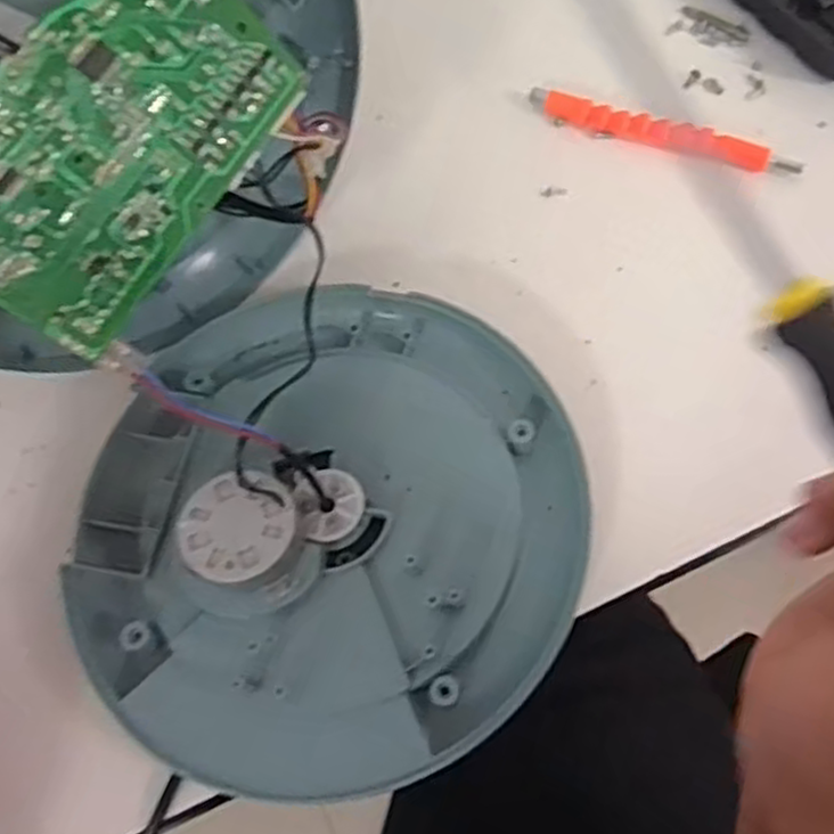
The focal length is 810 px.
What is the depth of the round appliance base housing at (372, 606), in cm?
38.0
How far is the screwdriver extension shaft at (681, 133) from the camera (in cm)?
49.6
